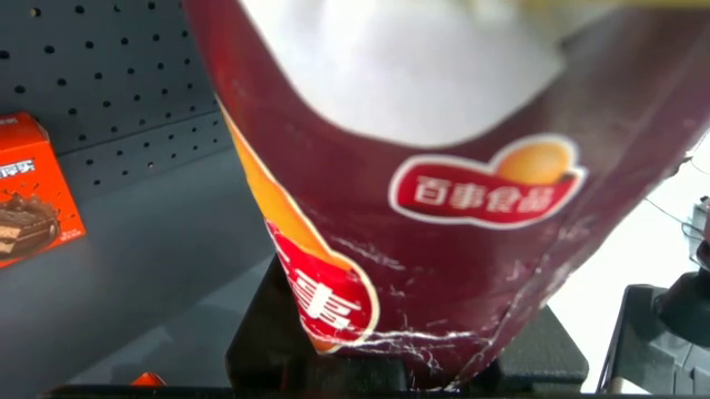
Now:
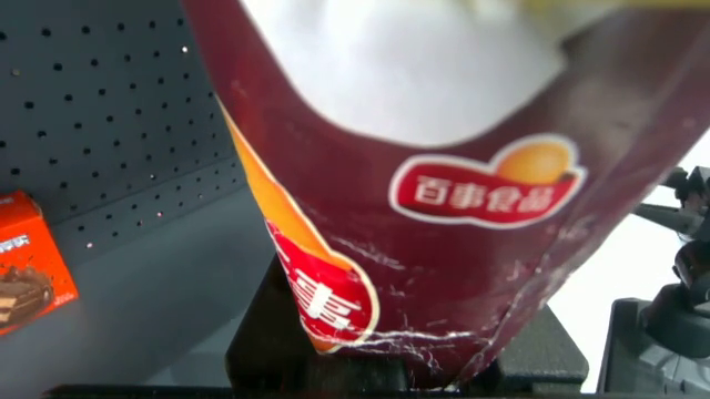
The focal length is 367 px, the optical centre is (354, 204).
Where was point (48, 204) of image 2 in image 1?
[55, 130]
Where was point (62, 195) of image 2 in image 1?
[71, 123]
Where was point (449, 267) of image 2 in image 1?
on the gripper
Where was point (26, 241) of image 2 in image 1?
[31, 167]
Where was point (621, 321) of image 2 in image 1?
[634, 307]
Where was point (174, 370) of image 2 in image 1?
[186, 318]
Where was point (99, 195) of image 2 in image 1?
[109, 128]
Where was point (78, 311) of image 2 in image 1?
[84, 250]
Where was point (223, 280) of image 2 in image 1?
[237, 231]
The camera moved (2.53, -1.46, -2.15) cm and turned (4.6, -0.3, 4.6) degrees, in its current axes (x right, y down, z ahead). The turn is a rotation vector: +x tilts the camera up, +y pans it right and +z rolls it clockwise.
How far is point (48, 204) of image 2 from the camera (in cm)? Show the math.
In image 1: (55, 130)
Lens distortion: small
Corrected for the turn = (55, 130) rotated by (-4.6, 0.3, -4.6) degrees = (57, 184)
Disparity in y = 184 - 204 = -20 px
Pixels from centre = 184 - 204 = -20 px
Depth = (focal length * move down - pixels from centre * move ahead) / disparity = (367 * (-1.46) - (-20) * (-2.15)) / (-20) = (-535.82 - 43) / (-20) = -578.82 / (-20) = 28.9 cm
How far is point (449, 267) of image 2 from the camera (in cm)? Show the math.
In image 1: it moves with the camera, so can't triangulate
Estimated depth ~ 4.5 cm
